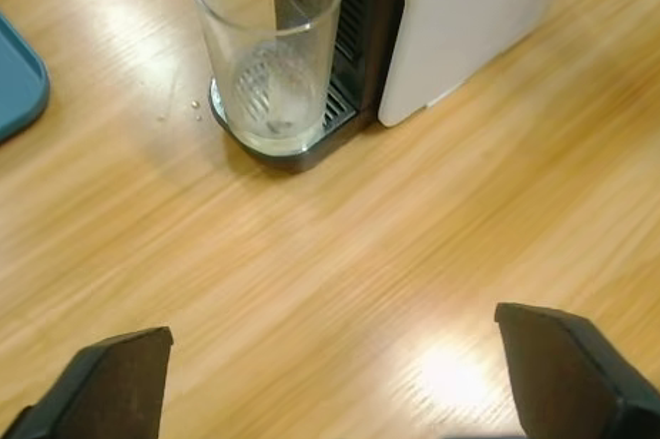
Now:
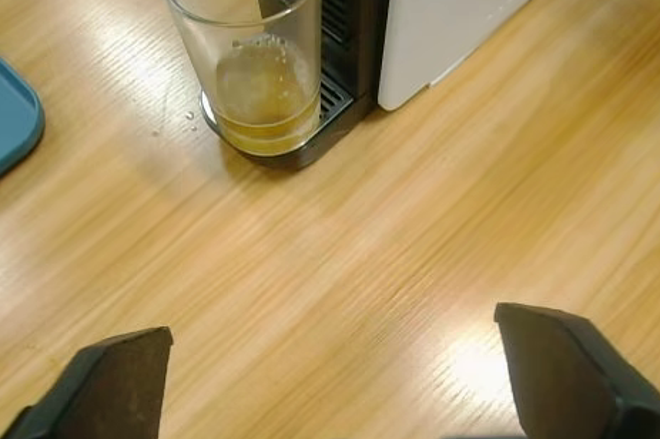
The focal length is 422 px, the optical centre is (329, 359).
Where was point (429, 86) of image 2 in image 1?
[426, 107]
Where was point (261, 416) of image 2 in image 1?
[244, 403]
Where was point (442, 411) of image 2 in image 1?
[412, 411]
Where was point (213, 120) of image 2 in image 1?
[220, 114]
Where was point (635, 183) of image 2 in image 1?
[601, 219]
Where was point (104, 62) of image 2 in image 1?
[114, 40]
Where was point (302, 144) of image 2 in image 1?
[304, 149]
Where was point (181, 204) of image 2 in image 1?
[181, 191]
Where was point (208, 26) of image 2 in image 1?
[231, 29]
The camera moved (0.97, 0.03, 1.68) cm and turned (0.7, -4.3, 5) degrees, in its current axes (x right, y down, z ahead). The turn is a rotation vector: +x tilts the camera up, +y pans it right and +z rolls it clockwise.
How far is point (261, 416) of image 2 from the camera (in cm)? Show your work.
Match in image 1: (244, 403)
Lens distortion: small
Corrected for the turn = (244, 403) rotated by (-0.7, 4.3, -5) degrees = (281, 413)
Shift in x = 281 - 261 = 20 px
Pixels from centre = 281 - 329 = -48 px
Depth = (focal length * move right - pixels from centre * move ahead) / shift = (422 * 0.97 - (-48) * 1.68) / 20 = (409.34 - (-80.64)) / 20 = 489.98 / 20 = 24.5 cm
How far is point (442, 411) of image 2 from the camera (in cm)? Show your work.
Match in image 1: (412, 411)
Lens distortion: small
Corrected for the turn = (412, 411) rotated by (-0.7, 4.3, -5) degrees = (450, 408)
Shift in x = 450 - 442 = 8 px, too small to triangulate
Depth by eye: about 25.1 cm
